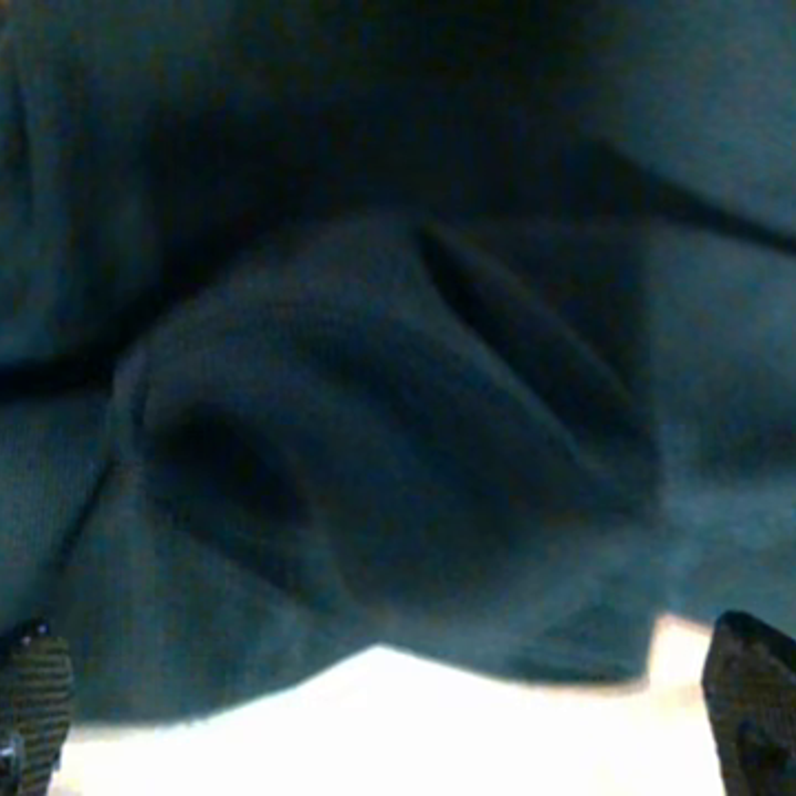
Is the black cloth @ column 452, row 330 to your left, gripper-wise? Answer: No
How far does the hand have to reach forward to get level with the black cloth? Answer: Roughly 9.3cm
